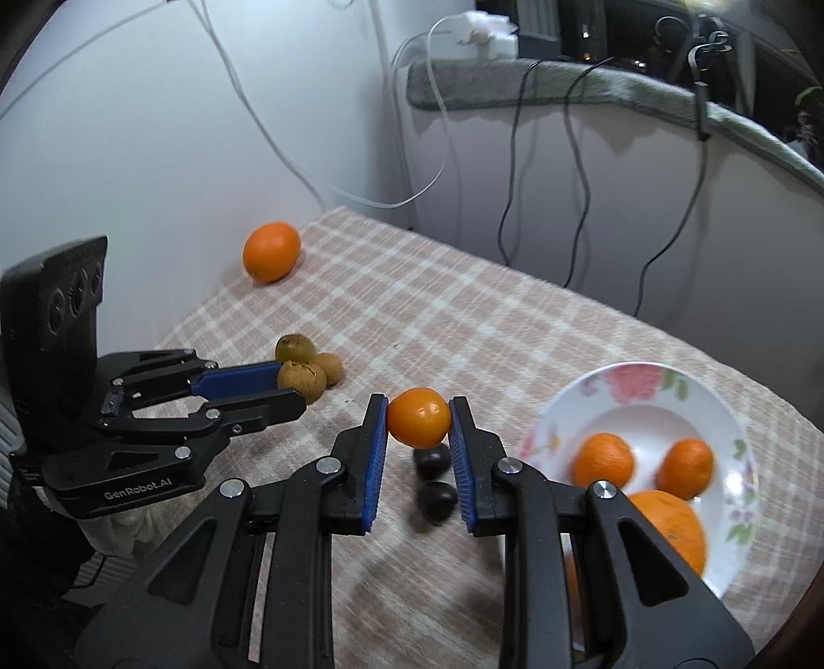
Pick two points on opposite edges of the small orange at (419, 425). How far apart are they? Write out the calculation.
Actual size ~ 2.2 cm
Edge pixels: (419, 387), (419, 448)
Apparent size = 448 - 387 = 61 px
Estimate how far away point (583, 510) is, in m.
0.063
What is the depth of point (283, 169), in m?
0.369
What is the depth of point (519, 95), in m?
0.309
